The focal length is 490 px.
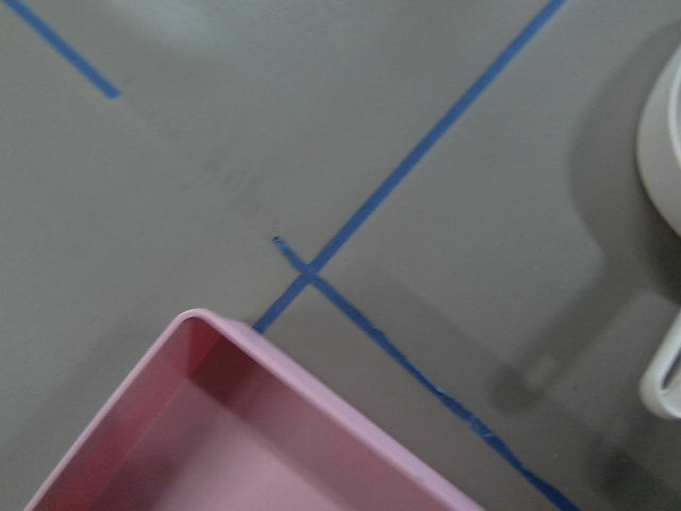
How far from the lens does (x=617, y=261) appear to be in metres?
0.374

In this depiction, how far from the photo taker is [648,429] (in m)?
0.364

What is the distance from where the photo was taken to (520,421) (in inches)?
14.39

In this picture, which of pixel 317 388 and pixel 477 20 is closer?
pixel 317 388

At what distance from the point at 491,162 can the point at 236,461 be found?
294mm

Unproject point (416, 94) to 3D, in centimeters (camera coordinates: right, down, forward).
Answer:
(5.9, -12.8, 38.7)

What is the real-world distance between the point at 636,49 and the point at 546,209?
5.86 inches

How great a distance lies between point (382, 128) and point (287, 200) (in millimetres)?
93

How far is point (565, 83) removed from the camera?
15.20 inches

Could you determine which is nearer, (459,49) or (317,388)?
(317,388)

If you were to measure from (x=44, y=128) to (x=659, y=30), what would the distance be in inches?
19.38

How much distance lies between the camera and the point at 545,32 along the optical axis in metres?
0.391

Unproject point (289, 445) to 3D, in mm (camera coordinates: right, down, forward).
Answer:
(-37, 137, 362)

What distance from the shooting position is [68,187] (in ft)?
1.260

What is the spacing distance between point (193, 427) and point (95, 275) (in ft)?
0.451

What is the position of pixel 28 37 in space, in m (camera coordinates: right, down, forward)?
(-0.252, -0.178, 0.396)

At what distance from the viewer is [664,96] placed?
38.4cm

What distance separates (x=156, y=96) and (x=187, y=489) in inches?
11.78

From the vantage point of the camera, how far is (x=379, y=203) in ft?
1.249

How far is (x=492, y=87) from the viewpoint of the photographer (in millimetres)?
386
